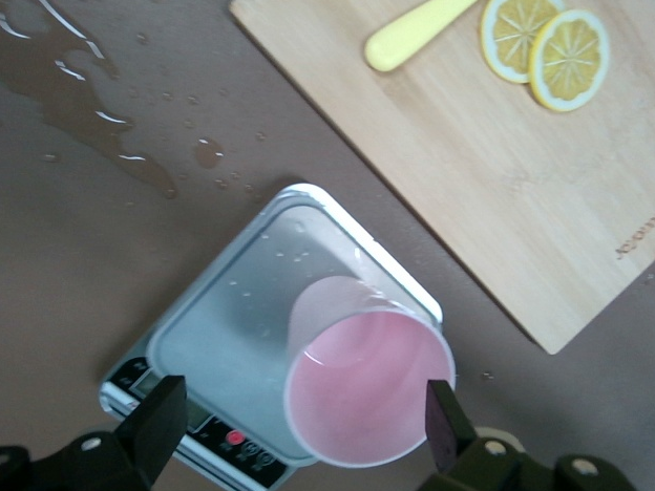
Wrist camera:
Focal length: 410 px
* **scale position in the image:** column 241, row 337
* **the spot at pixel column 422, row 44 camera range:** 241 millimetres
* **sensor-to-spot at pixel column 227, row 16 distance:** 243 millimetres
* **range to the pink cup:** 244 millimetres
